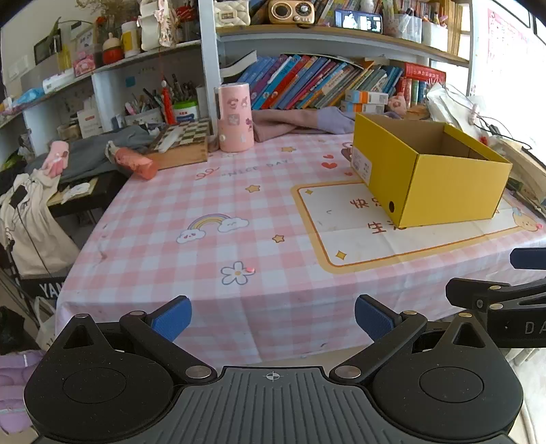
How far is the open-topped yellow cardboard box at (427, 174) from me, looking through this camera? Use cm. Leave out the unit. 28.0
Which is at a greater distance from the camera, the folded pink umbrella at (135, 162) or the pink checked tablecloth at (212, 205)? folded pink umbrella
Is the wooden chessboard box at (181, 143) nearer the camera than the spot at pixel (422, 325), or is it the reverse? spot at pixel (422, 325)
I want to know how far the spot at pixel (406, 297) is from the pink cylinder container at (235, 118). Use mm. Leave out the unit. 486
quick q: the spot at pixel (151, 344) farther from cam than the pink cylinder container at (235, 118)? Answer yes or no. No.
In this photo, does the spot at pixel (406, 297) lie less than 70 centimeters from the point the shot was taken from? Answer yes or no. Yes.
